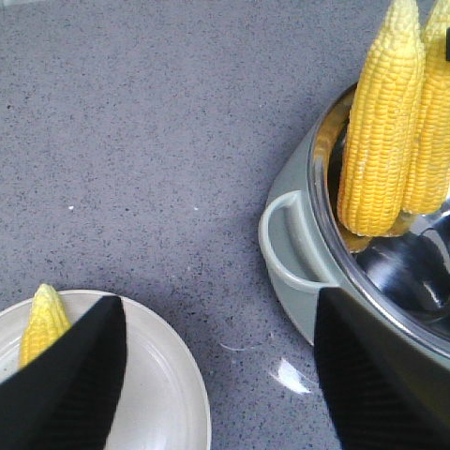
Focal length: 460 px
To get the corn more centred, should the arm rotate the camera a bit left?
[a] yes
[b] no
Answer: [b] no
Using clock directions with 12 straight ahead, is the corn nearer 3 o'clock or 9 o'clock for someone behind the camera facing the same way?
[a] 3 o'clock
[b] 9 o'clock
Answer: [a] 3 o'clock
